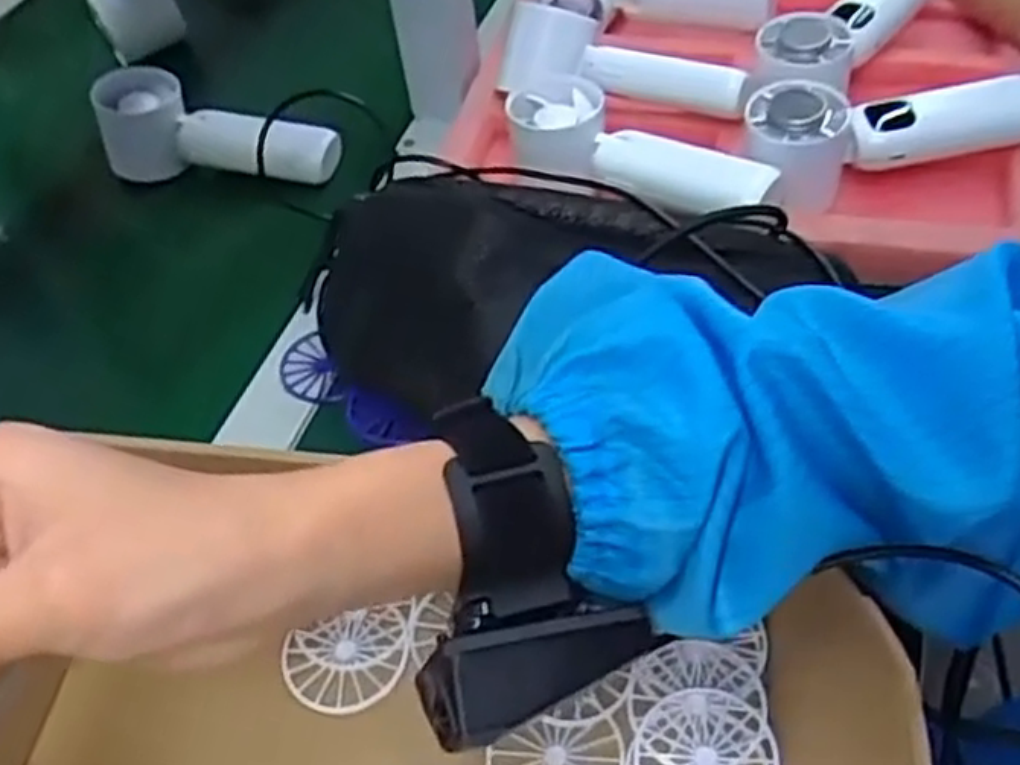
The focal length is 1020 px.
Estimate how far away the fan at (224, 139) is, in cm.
64.8
